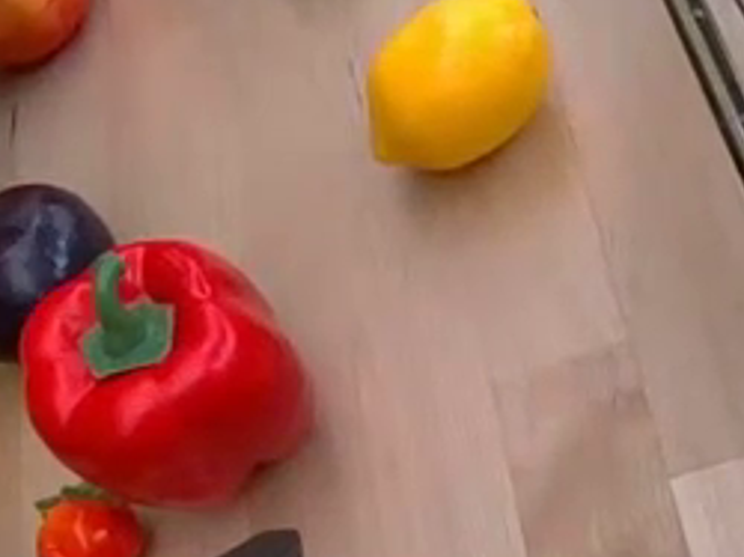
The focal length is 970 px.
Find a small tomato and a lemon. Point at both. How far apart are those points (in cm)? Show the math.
Small tomato: at (93, 534), depth: about 32.1 cm
Lemon: at (453, 72), depth: about 31.4 cm
Offset in the image plane: about 19.3 cm
Depth offset = 32.1 - 31.4 = 0.7 cm
Straight-line distance = sqrt(offset in the image plane^2 + depth offset^2) = sqrt(19.3^2 + 0.7^2) = 19.3 cm
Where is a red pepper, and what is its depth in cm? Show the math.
Location: (165, 370)
Opposite edges: (54, 453), (268, 307)
Apparent span = sqrt((268 - 54)^2 + (453 - 307)^2) = 259 px
Physical span: about 7.5 cm
Depth = focal length * physical span / apparent span = 970 * 7.5 / 259 = 28.1 cm
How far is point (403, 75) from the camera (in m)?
0.318
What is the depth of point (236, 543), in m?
0.333
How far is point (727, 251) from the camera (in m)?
0.312
